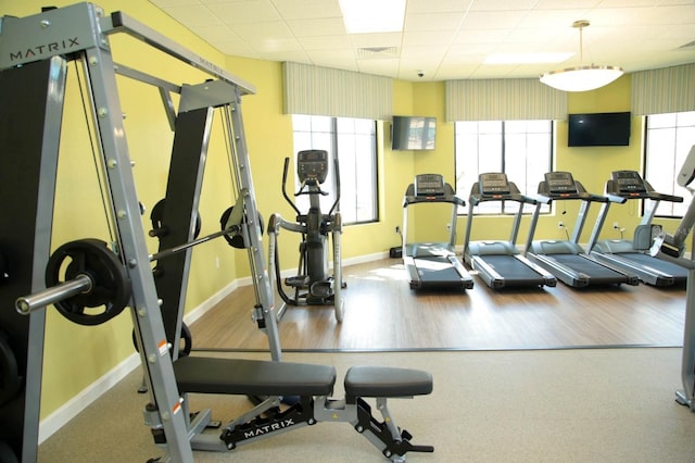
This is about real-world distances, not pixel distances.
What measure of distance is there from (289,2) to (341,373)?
3124 mm

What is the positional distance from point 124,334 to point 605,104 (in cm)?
782

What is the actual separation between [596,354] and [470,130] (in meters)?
5.32

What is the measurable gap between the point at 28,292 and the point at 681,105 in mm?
8432

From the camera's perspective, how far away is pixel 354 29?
4840 mm

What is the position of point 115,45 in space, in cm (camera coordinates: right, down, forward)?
(-169, -136, 332)

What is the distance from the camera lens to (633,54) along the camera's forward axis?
614 centimetres

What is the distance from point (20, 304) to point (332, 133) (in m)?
6.16

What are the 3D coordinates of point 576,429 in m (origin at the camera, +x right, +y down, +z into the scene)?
(1.24, 1.07, 2.47)

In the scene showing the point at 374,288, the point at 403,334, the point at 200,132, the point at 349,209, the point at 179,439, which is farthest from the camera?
the point at 349,209

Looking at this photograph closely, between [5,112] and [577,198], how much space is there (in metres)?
6.35

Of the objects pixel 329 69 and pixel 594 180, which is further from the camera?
pixel 594 180

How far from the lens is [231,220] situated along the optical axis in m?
2.48

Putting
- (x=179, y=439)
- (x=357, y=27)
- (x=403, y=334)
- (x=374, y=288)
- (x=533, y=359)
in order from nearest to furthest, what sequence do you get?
(x=179, y=439) < (x=533, y=359) < (x=403, y=334) < (x=357, y=27) < (x=374, y=288)

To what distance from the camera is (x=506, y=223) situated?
312 inches

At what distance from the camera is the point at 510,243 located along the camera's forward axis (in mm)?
6793

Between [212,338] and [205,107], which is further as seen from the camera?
[212,338]

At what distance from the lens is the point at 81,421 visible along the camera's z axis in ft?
8.81

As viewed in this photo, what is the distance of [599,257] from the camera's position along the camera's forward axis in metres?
6.42

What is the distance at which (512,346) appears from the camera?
12.0ft

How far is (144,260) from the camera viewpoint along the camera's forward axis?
60.0 inches

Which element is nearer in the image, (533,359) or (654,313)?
(533,359)

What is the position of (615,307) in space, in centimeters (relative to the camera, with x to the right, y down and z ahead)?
(272, 77, 463)
